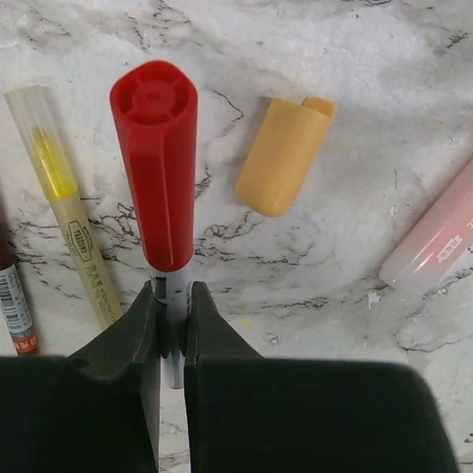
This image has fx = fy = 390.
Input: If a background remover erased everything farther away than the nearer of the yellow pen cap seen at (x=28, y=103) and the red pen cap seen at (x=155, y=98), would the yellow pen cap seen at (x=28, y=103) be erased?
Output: yes
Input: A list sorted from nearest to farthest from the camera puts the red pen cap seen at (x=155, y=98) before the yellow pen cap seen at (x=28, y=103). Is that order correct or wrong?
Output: correct
